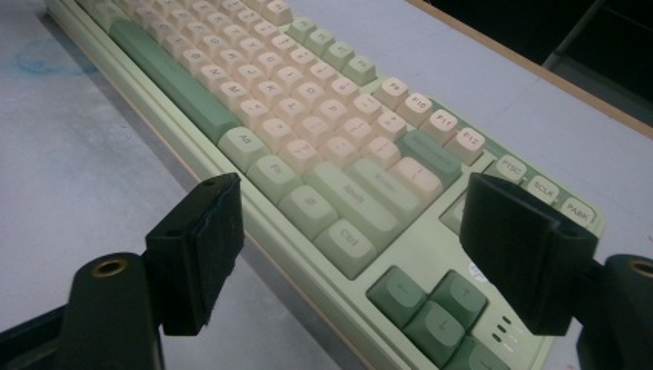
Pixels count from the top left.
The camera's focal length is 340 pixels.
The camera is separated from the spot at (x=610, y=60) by 1.26 metres.
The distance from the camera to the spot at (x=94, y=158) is 0.17 metres.
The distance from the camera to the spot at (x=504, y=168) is 0.18 metres.
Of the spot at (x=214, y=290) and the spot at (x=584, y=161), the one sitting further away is the spot at (x=584, y=161).
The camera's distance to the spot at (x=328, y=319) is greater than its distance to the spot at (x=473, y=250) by 0.04 metres.
